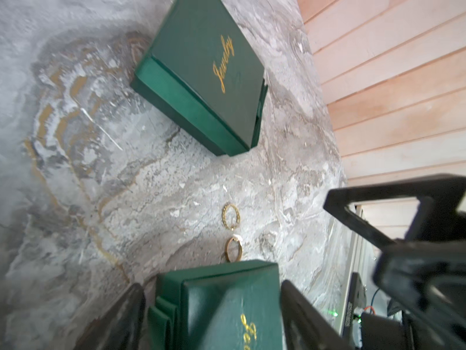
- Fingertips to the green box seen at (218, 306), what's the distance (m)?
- 0.008 metres in a straight line.
